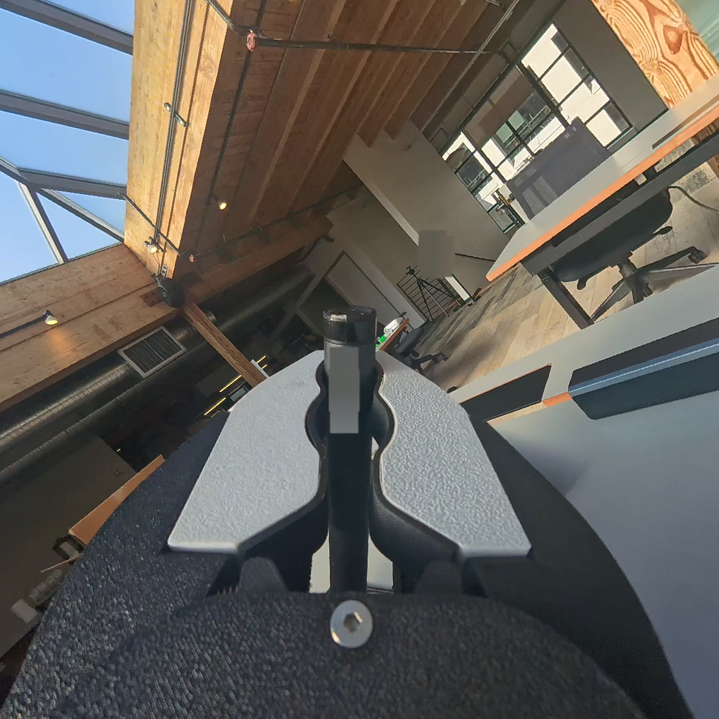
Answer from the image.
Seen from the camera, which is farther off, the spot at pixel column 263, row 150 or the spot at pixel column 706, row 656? the spot at pixel column 263, row 150
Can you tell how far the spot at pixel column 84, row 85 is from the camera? 344 cm
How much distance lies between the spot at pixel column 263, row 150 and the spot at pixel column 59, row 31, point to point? 193 cm
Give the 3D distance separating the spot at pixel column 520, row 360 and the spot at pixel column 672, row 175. 118 cm
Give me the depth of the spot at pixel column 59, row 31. 304 cm
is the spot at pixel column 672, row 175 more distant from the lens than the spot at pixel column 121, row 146 no
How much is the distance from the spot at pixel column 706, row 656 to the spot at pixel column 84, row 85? 508 cm
